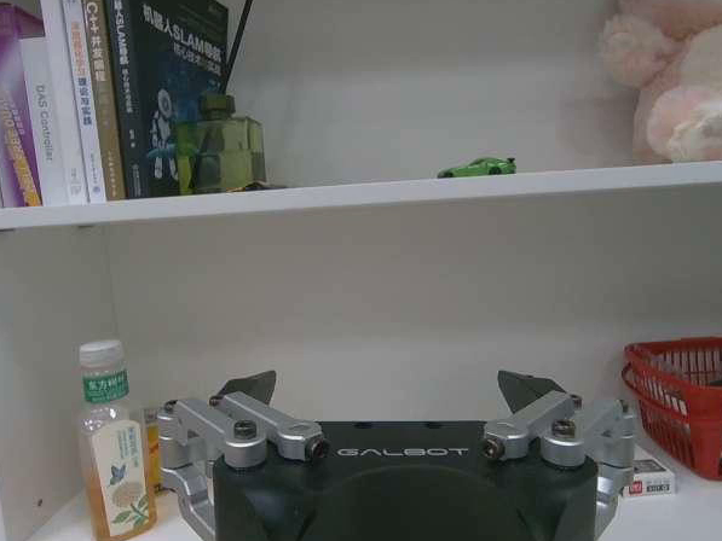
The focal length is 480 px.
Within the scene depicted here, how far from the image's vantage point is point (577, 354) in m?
0.672

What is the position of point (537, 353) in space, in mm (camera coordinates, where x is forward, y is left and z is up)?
(674, -251, -118)

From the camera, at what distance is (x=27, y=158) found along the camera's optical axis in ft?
1.595

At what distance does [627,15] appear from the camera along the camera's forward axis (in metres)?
0.575

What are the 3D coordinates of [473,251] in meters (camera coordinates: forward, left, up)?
(0.660, -0.156, 0.026)

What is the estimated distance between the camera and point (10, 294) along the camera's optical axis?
1.631 ft

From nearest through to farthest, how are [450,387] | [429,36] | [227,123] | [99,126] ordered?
[99,126] < [227,123] < [429,36] < [450,387]

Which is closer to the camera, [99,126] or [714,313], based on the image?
[99,126]

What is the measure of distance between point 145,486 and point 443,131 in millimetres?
557

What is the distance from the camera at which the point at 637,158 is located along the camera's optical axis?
0.592 metres

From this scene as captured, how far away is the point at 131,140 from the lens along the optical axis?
0.473 m

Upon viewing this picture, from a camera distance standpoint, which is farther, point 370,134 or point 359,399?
point 359,399

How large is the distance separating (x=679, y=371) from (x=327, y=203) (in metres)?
0.564

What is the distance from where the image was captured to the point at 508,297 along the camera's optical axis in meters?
0.666

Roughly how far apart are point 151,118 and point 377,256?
0.328 m

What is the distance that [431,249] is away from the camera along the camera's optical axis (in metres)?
0.662

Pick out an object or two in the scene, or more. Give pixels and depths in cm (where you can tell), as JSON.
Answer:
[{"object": "green toy car", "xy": [478, 168]}, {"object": "juice bottle", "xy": [115, 438], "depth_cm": 47.6}]

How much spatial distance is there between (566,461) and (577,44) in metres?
0.652
